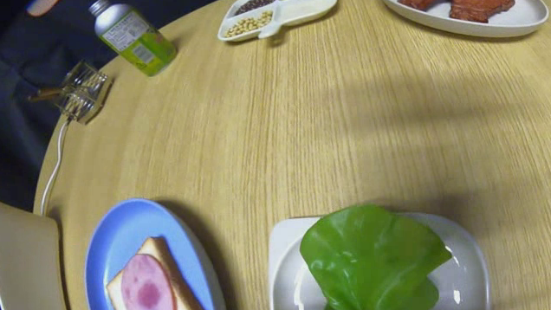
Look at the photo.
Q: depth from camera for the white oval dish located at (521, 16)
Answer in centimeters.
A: About 19.2 centimeters
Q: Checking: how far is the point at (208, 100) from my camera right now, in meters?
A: About 0.307 meters
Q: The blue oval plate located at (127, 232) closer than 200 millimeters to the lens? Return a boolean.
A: False
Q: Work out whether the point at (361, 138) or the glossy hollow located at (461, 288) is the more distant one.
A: The point at (361, 138)
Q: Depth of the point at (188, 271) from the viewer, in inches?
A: About 8.1 inches
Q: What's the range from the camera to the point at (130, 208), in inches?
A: About 9.7 inches
